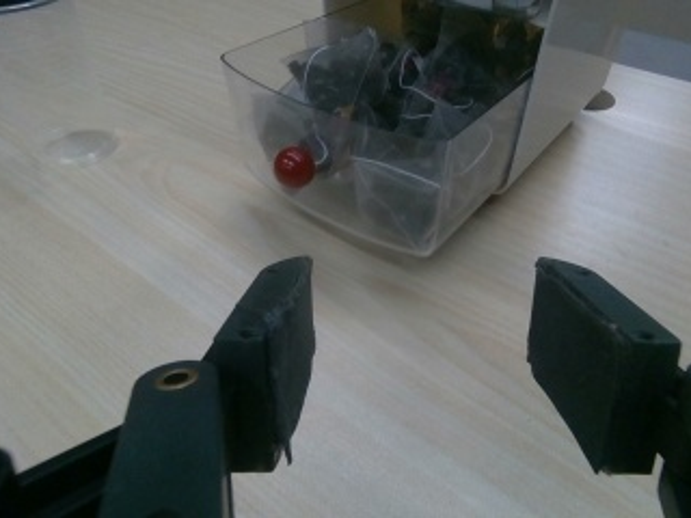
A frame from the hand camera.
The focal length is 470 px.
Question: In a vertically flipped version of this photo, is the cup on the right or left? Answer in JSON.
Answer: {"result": "left"}

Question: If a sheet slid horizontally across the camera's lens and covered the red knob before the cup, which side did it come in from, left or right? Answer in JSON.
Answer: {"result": "right"}

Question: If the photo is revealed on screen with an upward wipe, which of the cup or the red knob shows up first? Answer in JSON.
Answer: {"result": "the red knob"}

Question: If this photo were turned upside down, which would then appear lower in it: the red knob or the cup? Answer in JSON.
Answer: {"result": "the cup"}

